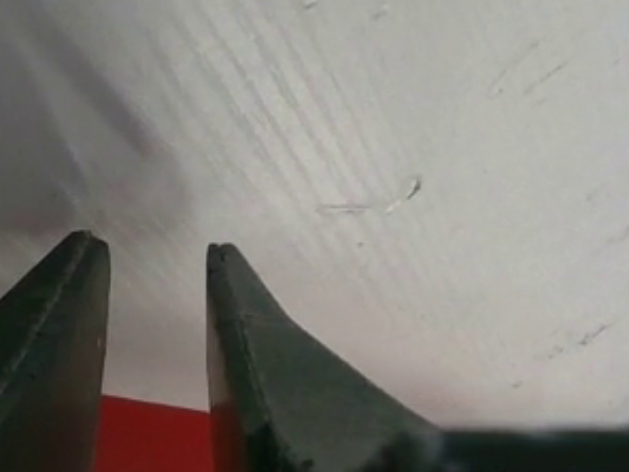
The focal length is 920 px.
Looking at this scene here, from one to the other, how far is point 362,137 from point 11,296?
7.9cm

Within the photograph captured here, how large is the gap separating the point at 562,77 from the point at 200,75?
0.254 ft

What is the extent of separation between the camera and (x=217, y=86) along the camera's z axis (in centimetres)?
14.6

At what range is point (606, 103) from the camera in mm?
196

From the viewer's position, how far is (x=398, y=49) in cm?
15.9

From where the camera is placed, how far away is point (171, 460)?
18.5cm

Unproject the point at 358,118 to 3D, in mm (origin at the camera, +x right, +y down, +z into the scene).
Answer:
(7, -21, 165)

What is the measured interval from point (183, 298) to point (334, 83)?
0.050m

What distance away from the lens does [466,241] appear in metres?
0.204

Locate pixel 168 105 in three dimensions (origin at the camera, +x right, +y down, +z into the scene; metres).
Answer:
(-0.023, -0.021, 0.144)

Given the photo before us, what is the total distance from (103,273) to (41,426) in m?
0.056

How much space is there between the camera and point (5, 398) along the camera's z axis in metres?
0.080

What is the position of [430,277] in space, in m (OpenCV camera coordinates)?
(0.024, 0.008, 0.206)

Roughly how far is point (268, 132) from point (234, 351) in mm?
68

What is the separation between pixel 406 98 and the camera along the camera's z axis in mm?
168

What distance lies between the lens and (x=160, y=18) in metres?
0.133

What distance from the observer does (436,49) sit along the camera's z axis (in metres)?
0.164

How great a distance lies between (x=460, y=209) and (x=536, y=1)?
47 millimetres
